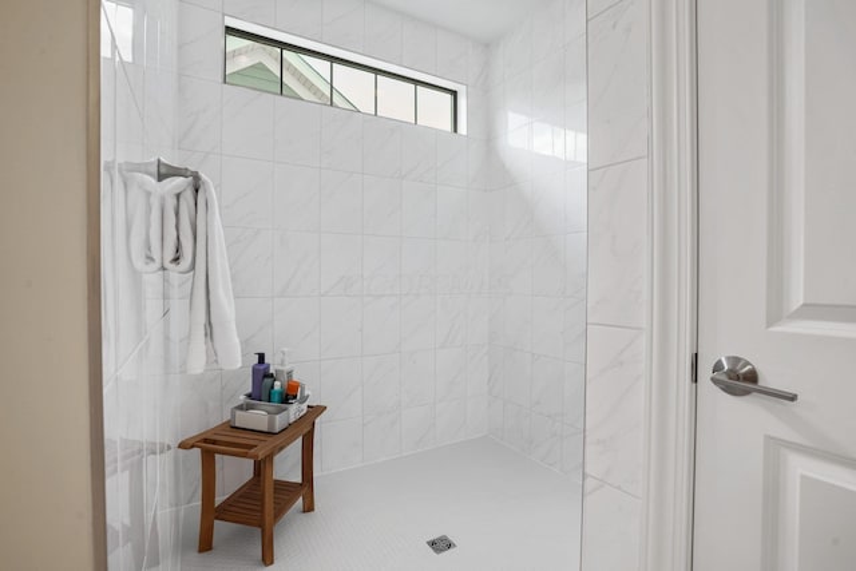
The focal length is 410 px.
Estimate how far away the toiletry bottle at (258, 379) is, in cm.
186.4
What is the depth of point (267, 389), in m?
1.86
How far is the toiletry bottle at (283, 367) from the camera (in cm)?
193.0
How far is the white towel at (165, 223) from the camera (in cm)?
96.6
